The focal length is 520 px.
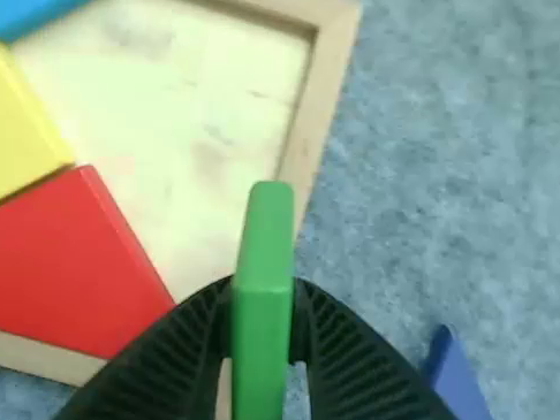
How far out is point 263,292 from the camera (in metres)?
0.098

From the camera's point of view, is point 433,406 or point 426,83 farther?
point 426,83

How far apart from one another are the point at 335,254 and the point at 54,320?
0.079 m

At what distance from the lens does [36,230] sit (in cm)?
14.1

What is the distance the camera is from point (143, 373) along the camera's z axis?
9.3cm

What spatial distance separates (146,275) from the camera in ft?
0.465

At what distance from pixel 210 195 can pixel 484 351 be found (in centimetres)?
9.6

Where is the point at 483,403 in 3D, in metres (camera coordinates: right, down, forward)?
(0.060, 0.057, 0.153)

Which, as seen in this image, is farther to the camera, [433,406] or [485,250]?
[485,250]

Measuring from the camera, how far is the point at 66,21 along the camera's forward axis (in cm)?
14.1

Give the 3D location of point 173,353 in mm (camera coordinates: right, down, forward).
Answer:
(-20, 27, 98)

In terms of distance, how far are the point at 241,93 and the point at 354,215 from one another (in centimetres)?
4.8

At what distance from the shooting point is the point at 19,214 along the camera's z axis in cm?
14.1

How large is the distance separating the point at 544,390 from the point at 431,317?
0.144 ft

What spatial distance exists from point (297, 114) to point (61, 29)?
0.220ft

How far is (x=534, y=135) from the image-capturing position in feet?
0.496

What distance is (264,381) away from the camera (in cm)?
10.7

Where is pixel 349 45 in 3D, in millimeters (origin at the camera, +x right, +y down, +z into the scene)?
(19, -45, 141)

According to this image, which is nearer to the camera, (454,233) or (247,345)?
(247,345)

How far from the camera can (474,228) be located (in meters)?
0.154
